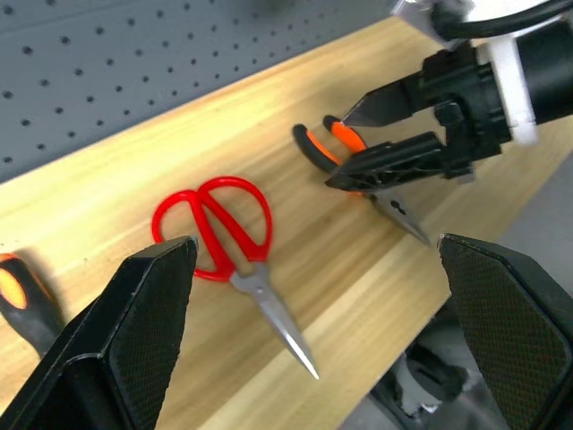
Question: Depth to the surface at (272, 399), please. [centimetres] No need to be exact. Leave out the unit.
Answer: 22

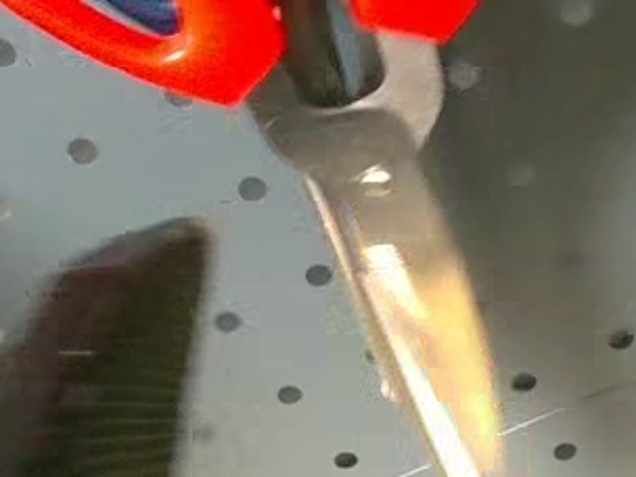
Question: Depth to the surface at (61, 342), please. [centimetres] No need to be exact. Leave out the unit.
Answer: 7

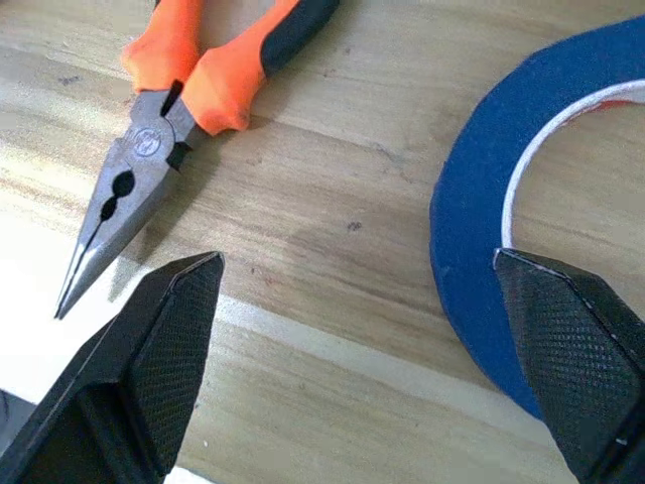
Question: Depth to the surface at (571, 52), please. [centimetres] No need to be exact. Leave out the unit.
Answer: 11

